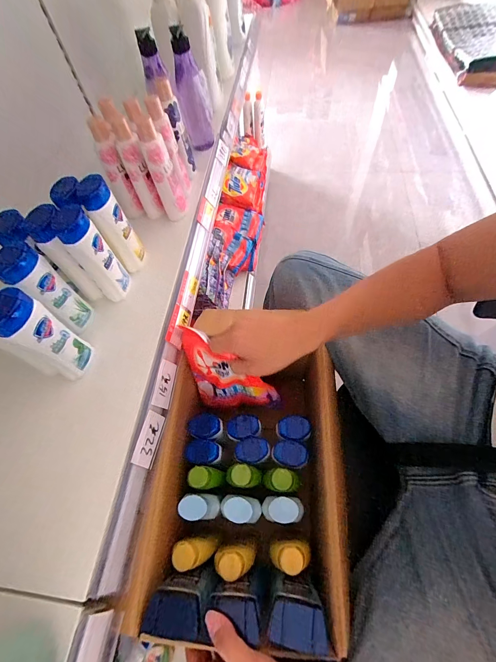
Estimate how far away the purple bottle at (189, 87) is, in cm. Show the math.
Edge pixels: (178, 24), (204, 150)
True size: about 28.5 cm
Size in the image = sqrt((204 - 178)^2 + (150 - 24)^2) = 129 px
Focal length: about 290 px
Distance = focal length * true size / size in the image = 290 * 28.5 / 129 = 64.1 cm
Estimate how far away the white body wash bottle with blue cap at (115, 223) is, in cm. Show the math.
Edge pixels: (83, 178), (140, 268)
True size: about 17.2 cm
Size in the image = sqrt((140 - 83)^2 + (268 - 178)^2) = 107 px
Distance = focal length * true size / size in the image = 290 * 17.2 / 107 = 46.6 cm
